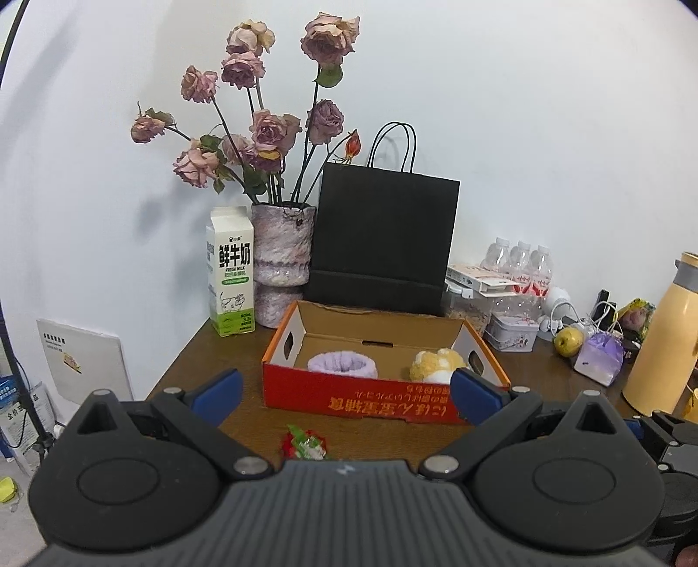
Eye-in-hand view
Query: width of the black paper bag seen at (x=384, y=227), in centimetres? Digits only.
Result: 24.9
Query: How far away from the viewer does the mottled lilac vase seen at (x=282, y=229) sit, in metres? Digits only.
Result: 0.554
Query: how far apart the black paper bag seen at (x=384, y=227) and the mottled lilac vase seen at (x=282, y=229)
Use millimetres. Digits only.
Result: 180
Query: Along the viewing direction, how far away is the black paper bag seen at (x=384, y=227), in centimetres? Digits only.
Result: 57.5
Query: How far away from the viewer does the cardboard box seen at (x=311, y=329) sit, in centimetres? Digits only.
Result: 60.8
